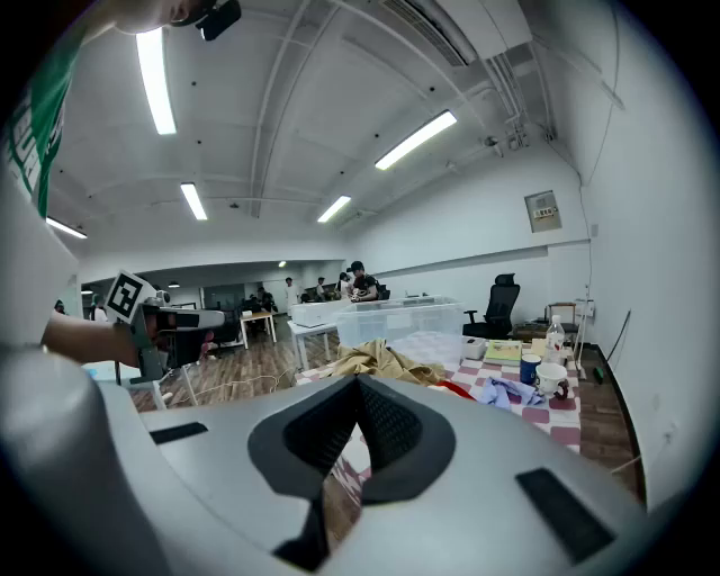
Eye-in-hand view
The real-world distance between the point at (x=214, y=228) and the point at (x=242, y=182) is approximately 1.58 metres.
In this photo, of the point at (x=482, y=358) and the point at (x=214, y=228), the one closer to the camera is the point at (x=482, y=358).
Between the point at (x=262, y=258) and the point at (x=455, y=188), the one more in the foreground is the point at (x=455, y=188).
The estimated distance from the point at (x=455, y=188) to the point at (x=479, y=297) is 2.03 metres.
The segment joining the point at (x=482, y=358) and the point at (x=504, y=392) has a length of 0.31 metres.
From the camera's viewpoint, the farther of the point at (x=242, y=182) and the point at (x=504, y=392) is the point at (x=242, y=182).
